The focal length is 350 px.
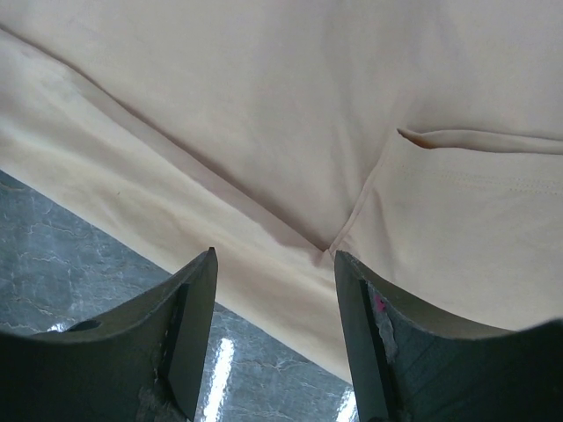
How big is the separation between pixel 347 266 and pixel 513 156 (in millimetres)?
142

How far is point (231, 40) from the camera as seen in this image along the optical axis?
0.23 meters

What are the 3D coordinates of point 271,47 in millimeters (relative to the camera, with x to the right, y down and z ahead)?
(-5, -107, 222)

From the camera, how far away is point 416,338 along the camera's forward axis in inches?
2.47

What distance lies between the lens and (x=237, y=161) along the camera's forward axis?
0.799ft

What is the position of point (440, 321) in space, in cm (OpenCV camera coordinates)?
(3.5, 2.4, 7.4)

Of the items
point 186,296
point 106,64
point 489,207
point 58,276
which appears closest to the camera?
point 186,296

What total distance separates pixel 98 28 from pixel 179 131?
10.2cm

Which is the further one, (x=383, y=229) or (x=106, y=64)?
(x=106, y=64)

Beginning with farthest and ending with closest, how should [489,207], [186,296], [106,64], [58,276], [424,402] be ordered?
[58,276] → [106,64] → [489,207] → [186,296] → [424,402]

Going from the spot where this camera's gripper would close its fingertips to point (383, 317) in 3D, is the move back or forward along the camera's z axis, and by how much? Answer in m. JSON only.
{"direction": "back", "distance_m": 0.066}

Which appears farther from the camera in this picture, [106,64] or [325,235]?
[106,64]

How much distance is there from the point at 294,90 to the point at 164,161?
106 mm

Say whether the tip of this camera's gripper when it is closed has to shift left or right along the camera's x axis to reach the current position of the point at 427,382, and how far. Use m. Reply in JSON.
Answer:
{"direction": "right", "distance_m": 0.028}

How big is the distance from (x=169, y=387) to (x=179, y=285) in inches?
1.12

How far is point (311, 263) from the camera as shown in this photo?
0.22 metres

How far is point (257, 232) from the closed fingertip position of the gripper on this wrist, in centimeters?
9.1

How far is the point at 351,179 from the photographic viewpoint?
22.4 cm

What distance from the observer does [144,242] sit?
11.08 inches

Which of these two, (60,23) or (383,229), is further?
(60,23)

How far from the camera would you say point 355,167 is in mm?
222

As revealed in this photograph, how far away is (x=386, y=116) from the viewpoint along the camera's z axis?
211mm

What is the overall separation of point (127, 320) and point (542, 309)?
0.24 metres

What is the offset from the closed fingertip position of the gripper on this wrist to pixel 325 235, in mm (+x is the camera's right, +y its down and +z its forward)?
(33, -5, 87)

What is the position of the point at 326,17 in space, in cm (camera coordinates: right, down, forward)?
(2.9, -12.0, 21.0)

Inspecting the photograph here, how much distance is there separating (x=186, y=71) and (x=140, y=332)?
0.22 meters

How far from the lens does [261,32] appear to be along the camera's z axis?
22.2 centimetres
